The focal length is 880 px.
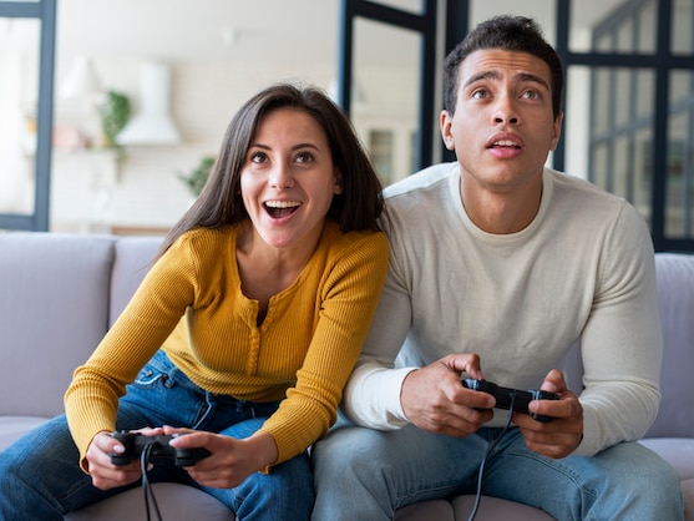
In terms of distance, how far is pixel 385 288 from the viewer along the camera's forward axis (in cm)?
173

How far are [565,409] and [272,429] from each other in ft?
1.57

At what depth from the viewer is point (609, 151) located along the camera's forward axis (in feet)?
23.3

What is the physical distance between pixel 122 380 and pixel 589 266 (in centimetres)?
89

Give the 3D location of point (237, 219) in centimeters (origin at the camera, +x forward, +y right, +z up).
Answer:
(173, -21, 8)

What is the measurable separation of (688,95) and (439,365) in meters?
4.65

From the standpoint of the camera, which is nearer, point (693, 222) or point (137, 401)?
point (137, 401)

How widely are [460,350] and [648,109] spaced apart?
4.39m

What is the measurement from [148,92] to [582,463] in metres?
8.92

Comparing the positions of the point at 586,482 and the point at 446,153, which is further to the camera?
the point at 446,153

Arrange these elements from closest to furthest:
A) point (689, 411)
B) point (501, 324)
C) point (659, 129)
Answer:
point (501, 324) → point (689, 411) → point (659, 129)

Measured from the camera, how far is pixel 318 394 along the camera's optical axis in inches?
60.9

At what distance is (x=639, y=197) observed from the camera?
6.71 metres

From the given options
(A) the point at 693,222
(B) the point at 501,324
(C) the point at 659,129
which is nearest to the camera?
(B) the point at 501,324

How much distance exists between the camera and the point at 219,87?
10040 millimetres

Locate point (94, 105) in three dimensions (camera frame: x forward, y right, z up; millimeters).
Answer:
(9924, -2840, 1742)

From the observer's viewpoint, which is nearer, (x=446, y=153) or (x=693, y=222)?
(x=446, y=153)

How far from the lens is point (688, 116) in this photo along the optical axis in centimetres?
569

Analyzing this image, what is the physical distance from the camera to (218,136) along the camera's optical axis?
10.1 metres

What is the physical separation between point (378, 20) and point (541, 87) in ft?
7.65

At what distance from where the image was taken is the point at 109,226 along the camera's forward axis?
341 inches

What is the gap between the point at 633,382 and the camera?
1625mm

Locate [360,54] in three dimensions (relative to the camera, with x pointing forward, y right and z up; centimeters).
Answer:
(403, 6, 94)
